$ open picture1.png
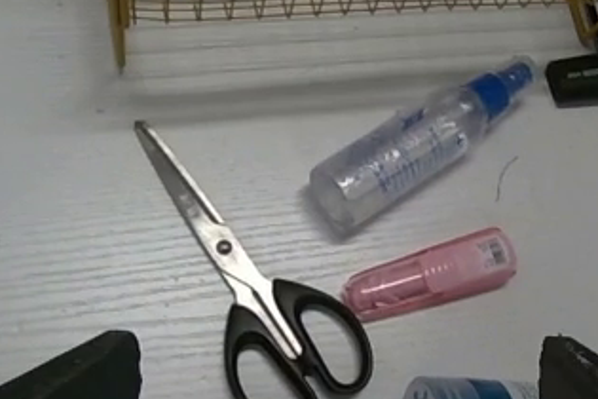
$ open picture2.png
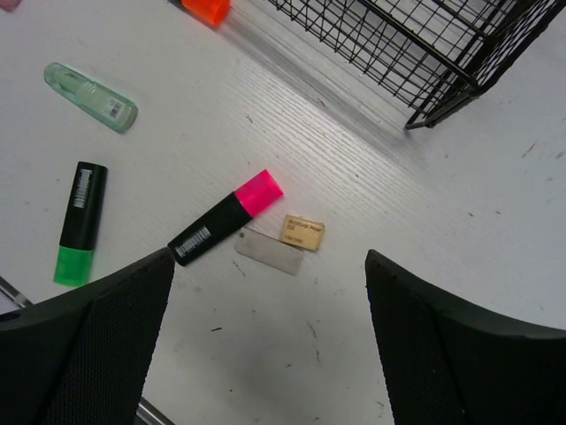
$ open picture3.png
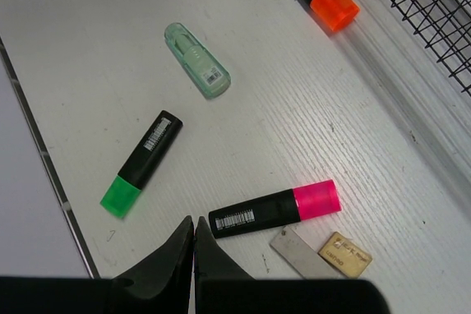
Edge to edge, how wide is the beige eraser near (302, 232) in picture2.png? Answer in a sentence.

To fit around the beige eraser near (302, 232) in picture2.png, the fingers should spread 0.023 m.

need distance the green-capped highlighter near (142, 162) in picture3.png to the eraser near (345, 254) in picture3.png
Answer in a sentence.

From the green-capped highlighter near (142, 162) in picture3.png to the eraser near (345, 254) in picture3.png it is 0.185 m.

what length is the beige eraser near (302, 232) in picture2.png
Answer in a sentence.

The real-world length of the beige eraser near (302, 232) in picture2.png comes to approximately 0.033 m.

